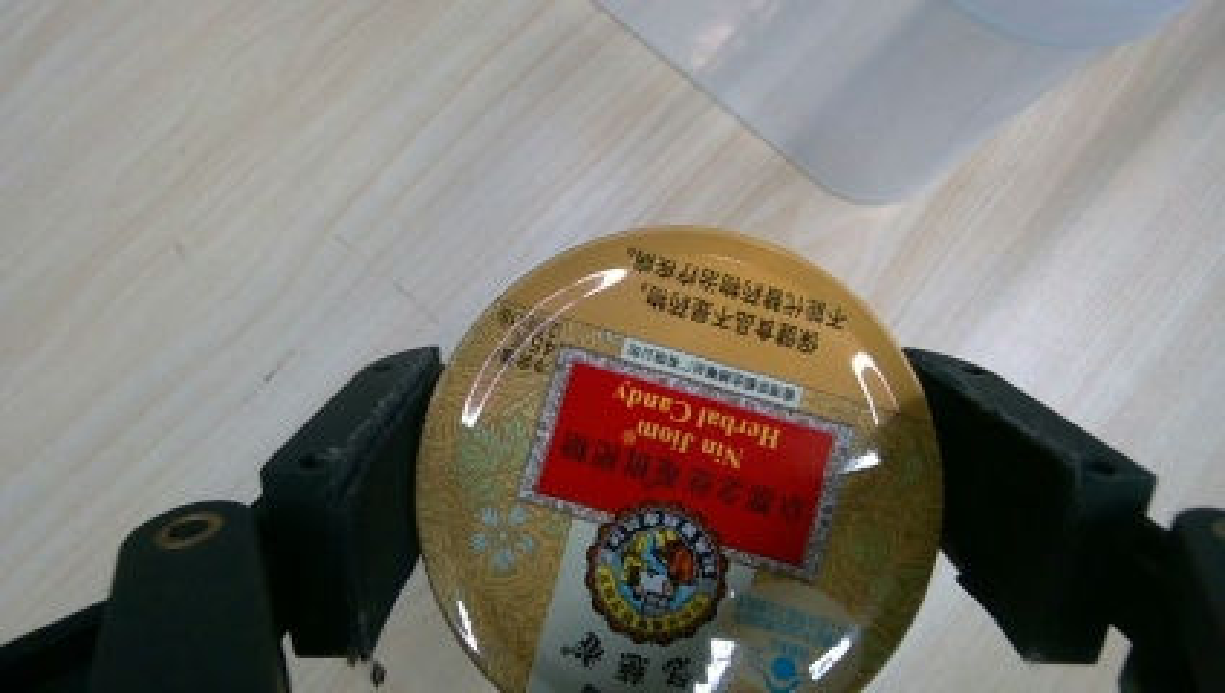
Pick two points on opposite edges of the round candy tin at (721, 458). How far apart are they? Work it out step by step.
True size ≈ 6.6 cm
Edge pixels: (420, 463), (937, 456)
Size in the image = √((937 - 420)² + (463 - 456)²) = 517 px
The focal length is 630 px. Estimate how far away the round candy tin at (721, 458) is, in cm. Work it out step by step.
Depth = focal length × true size / size in the image = 630 × 6.6 / 517 = 8.0 cm
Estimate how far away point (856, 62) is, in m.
0.192
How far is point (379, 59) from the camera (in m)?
0.215
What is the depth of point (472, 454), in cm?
8.0
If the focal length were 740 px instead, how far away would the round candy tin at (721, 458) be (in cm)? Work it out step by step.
Depth = focal length × true size / size in the image = 740 × 6.6 / 517 = 9.4 cm
